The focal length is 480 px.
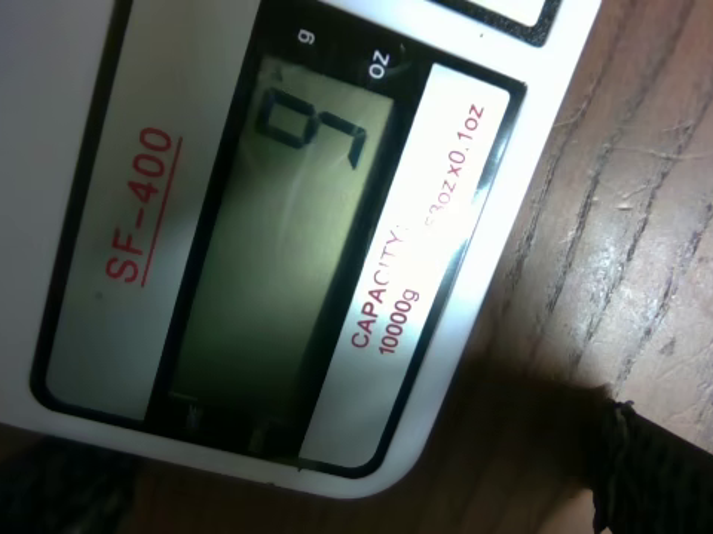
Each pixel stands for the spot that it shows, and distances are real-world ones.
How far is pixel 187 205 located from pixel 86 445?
0.046 meters

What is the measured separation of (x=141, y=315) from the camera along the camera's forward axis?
73mm

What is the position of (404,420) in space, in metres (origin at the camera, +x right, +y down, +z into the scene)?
(0.008, 0.026, 0.082)

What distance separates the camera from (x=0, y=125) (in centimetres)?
6.7

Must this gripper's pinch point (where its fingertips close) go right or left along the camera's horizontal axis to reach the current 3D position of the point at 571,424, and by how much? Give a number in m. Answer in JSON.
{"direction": "right", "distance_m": 0.042}

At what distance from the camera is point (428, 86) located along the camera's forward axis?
0.070 m

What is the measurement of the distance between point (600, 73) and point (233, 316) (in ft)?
0.246

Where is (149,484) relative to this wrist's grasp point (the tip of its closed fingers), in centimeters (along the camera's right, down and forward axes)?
(-4.2, 1.0, 0.1)

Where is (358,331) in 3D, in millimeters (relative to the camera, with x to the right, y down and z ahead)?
(0, 10, 77)

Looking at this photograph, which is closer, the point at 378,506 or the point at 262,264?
the point at 262,264

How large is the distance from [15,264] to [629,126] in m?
0.103

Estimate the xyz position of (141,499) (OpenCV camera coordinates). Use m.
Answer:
(-0.043, 0.047, 0.097)

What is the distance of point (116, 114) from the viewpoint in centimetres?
6.7

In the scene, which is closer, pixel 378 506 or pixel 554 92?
pixel 554 92

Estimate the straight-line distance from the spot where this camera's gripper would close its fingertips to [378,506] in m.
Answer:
0.015

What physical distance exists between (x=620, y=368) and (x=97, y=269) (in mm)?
94

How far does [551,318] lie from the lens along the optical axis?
0.091 m

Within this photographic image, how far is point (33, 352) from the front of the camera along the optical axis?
7.4 cm

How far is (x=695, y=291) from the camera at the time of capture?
9.0cm

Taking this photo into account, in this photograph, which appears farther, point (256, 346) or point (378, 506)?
point (378, 506)

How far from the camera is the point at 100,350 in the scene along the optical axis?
7.4 cm

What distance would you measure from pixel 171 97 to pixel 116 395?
4.6 cm

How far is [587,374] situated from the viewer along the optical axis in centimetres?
9.3
